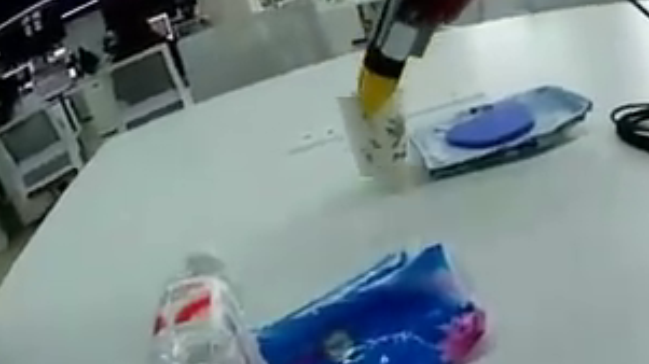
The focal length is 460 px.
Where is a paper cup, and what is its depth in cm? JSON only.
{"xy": [376, 136], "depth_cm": 41.8}
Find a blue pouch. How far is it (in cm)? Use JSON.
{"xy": [399, 326], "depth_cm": 26.9}
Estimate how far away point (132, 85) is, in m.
2.351
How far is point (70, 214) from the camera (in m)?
0.672
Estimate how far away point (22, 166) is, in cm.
242.9
